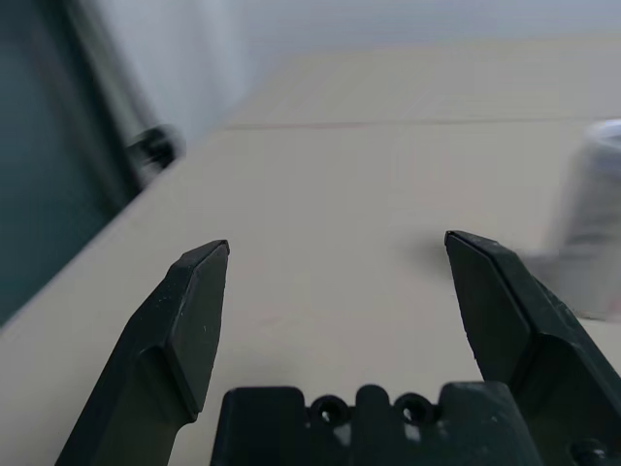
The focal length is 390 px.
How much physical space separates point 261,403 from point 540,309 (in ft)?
0.20

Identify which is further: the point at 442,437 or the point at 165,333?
the point at 165,333

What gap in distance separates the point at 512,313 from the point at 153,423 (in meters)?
0.08

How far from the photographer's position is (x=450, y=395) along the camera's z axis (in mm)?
61

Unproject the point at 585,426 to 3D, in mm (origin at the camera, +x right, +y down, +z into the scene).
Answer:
(48, 33, 66)

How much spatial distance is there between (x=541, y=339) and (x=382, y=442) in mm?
41

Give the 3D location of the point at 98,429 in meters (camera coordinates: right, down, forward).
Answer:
(-0.034, 0.031, 0.061)

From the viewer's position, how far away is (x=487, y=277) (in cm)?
9.5

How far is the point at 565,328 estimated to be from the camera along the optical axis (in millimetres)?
74

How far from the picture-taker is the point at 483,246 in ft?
0.34

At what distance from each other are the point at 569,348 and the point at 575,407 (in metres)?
0.01

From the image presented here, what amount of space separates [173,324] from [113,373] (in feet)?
0.05

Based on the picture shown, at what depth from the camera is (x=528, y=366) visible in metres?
0.08

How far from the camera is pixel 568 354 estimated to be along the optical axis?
0.07 metres

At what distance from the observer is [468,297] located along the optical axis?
0.347 ft

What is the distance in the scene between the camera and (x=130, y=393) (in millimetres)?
69

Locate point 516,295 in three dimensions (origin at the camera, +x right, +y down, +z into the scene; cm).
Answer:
(4.5, 1.3, 8.3)

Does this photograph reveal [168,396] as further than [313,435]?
Yes

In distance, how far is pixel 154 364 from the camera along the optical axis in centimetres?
7.7
